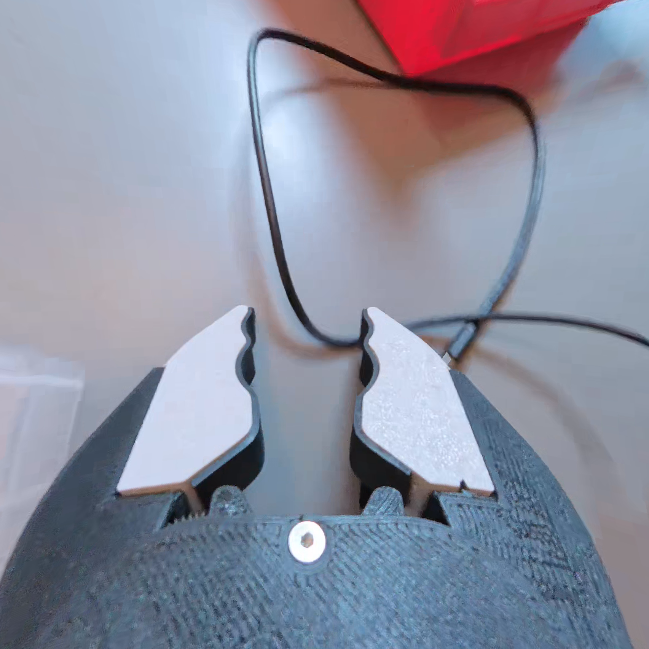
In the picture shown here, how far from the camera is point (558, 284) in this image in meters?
0.192

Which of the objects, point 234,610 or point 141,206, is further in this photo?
point 141,206

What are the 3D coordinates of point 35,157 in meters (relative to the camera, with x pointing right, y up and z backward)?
(-0.138, 0.080, -0.141)

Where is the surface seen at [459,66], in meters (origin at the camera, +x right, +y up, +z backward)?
(0.089, 0.171, -0.213)

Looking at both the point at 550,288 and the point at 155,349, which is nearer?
the point at 155,349

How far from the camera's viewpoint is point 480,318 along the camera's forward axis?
0.556ft

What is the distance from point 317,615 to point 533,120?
0.281 meters

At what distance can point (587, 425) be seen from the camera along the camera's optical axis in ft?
0.573

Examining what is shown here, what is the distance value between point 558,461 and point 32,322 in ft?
0.861

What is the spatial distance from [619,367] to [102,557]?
0.251m

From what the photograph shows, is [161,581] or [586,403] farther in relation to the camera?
[586,403]

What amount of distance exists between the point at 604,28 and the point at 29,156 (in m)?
0.400

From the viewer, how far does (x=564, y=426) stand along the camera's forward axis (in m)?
0.171

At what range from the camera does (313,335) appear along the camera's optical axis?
0.153m

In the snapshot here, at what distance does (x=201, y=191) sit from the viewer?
0.156 metres

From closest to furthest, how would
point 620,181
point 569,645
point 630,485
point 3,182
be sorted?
1. point 569,645
2. point 3,182
3. point 630,485
4. point 620,181

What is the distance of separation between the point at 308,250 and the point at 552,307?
14.6cm

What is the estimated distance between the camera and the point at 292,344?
0.150 meters

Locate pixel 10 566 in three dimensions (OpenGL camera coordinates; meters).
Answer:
(-0.051, -0.039, -0.046)

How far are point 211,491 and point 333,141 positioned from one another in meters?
0.185

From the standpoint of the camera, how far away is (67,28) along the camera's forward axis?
15.7cm

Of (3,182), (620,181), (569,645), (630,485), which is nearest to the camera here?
(569,645)

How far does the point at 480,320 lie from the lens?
6.74 inches
